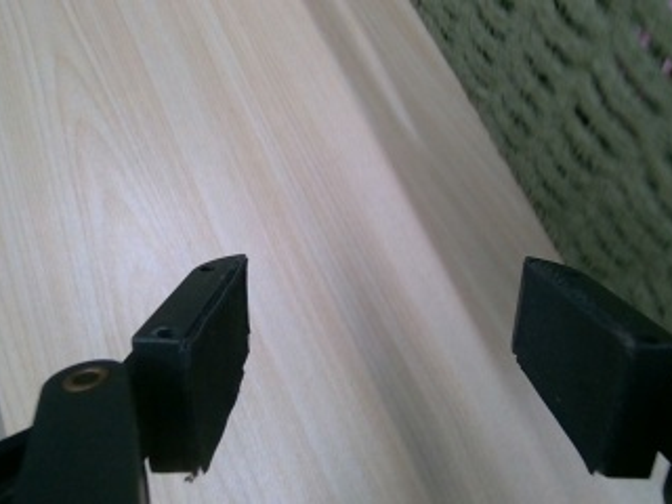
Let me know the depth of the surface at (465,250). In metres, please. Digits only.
0.180
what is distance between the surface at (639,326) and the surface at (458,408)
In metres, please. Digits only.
0.107
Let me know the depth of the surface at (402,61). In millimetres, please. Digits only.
204
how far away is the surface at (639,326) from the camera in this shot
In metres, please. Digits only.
0.069
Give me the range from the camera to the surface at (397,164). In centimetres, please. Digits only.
19.2
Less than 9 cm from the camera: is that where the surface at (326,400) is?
nope
